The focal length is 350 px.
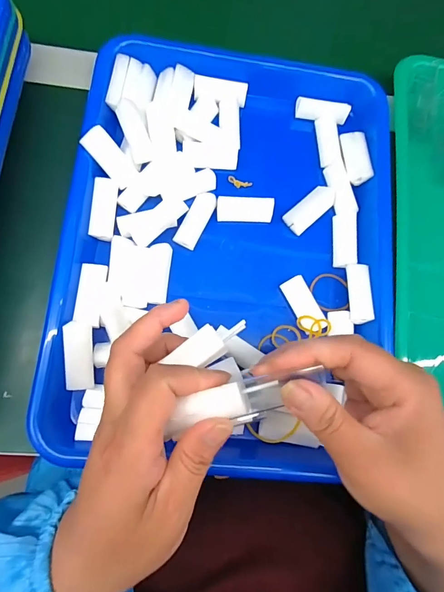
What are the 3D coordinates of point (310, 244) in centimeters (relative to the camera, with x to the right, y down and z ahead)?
(7.5, -4.4, 29.8)

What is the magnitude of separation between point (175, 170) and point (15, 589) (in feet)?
0.918

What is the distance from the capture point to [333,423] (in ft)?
0.554

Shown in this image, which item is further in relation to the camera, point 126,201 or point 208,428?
point 126,201

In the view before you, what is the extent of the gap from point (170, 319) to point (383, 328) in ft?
0.540

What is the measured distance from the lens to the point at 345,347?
0.175 meters

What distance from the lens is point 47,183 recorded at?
1.018ft

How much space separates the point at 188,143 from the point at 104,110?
0.070m

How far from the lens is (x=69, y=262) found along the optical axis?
0.820 feet

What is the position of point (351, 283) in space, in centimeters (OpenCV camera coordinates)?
(10.2, -0.9, 27.8)

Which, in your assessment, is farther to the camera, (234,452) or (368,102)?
(368,102)

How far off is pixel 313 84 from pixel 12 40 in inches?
9.50

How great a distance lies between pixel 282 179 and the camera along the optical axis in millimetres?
307

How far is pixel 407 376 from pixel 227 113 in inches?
10.08

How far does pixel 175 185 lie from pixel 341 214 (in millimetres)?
141

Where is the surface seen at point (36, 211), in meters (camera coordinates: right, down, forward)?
(-0.160, -0.073, 0.304)

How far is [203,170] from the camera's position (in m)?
0.291

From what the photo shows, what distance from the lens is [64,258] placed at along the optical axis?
248 millimetres

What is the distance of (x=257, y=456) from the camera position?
0.855 ft

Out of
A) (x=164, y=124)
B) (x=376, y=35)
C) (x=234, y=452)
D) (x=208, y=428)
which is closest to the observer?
(x=208, y=428)

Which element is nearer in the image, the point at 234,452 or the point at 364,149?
the point at 234,452

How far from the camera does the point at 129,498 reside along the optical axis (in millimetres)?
159

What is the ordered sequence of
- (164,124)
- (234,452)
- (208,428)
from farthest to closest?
1. (164,124)
2. (234,452)
3. (208,428)
